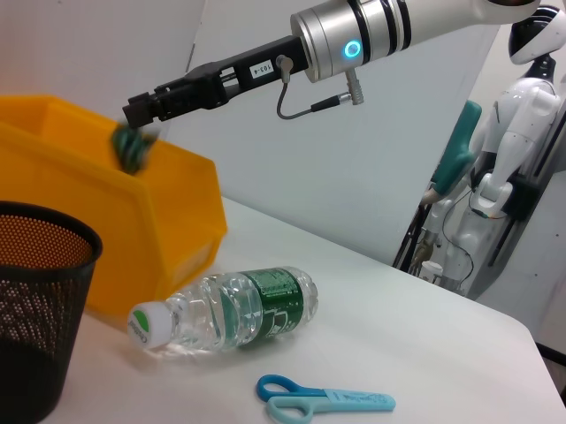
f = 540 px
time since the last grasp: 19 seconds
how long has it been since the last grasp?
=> 19 seconds
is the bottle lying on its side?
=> yes, the bottle is lying on its side.
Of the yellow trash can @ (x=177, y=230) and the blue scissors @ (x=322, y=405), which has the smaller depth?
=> The blue scissors
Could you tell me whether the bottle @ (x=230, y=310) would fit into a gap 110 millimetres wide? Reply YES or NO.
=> YES
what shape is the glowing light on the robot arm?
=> round, like a ring
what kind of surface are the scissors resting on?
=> a smooth white tabletop
